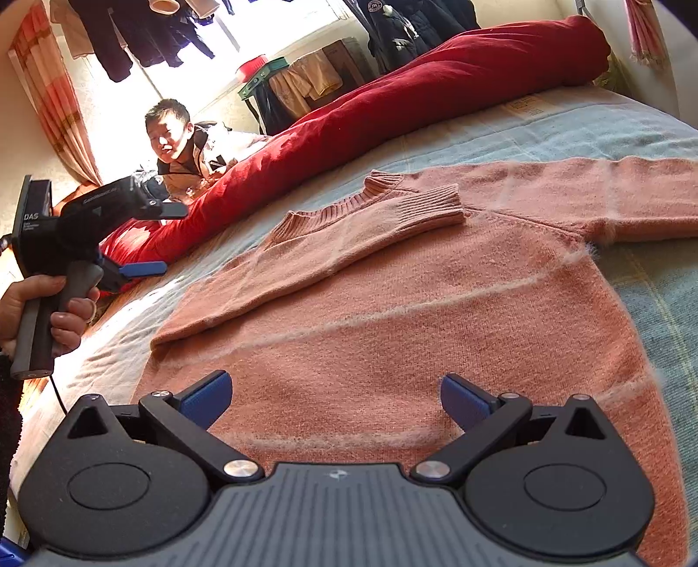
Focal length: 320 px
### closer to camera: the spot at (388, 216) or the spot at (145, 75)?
The spot at (388, 216) is closest.

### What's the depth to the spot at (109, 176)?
149.3 cm, roughly.

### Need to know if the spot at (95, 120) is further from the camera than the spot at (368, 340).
yes

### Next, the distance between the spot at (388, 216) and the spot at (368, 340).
About 14.5 cm apart.

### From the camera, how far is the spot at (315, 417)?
About 18.4 cm.

